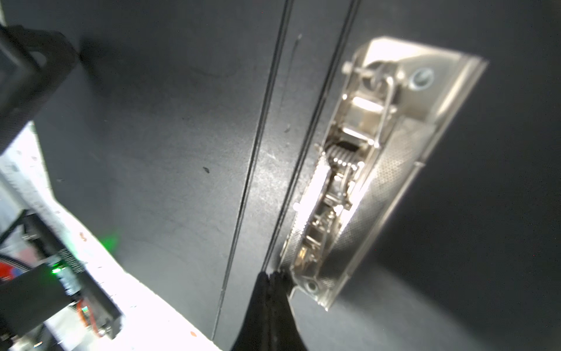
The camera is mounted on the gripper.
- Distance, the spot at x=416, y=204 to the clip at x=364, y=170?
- The estimated distance from the clip at x=364, y=170 to the spot at x=416, y=204 is 2.0 centimetres.
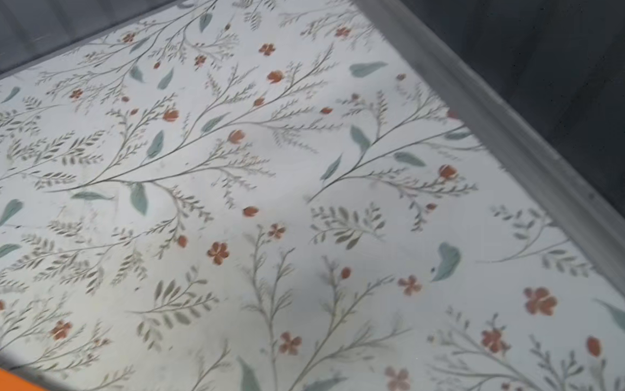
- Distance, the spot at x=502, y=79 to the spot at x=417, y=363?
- The estimated distance from the spot at x=417, y=363 to the spot at x=502, y=79 is 22.2 centimetres.
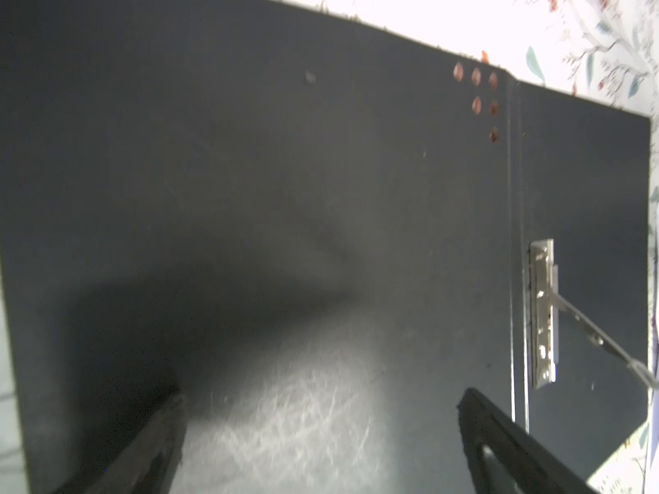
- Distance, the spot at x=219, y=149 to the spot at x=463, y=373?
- The estimated distance from the spot at x=463, y=373 to the spot at x=219, y=149 is 17.9 centimetres.
